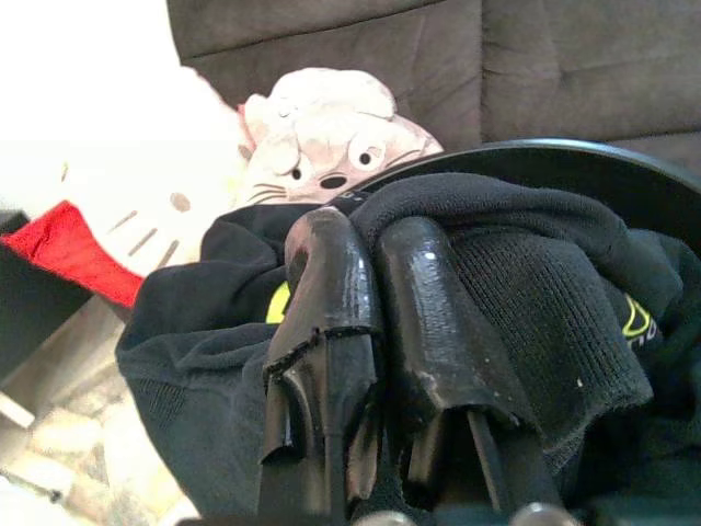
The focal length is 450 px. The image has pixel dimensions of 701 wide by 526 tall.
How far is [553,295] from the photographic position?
94mm

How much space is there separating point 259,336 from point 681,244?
0.194 metres

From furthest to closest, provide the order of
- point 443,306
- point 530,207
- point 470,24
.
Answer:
point 470,24
point 530,207
point 443,306

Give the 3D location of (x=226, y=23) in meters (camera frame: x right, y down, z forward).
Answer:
(-0.294, -0.544, 1.041)

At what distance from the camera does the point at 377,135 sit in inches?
26.83

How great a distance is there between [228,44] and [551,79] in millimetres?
732

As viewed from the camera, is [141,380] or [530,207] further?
[141,380]

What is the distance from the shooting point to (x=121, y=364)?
197 mm

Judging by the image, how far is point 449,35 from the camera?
853mm

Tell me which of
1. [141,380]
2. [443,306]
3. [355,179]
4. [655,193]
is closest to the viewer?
[443,306]

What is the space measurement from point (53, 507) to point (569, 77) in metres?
1.281

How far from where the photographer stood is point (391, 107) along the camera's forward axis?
715 millimetres

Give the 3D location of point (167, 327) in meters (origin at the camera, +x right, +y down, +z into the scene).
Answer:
(-0.084, 0.032, 0.201)

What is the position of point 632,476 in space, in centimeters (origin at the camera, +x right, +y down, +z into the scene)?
(9.9, 7.8, 15.7)

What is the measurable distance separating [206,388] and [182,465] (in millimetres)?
31

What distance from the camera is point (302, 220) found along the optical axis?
3.71 inches

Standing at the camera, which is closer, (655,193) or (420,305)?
(420,305)

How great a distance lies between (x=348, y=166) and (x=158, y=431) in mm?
551

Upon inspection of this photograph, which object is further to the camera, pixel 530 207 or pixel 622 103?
pixel 622 103

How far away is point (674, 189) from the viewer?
249 mm

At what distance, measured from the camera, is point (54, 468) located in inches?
39.15

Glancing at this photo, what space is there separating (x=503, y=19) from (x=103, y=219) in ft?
2.610

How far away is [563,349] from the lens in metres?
0.089
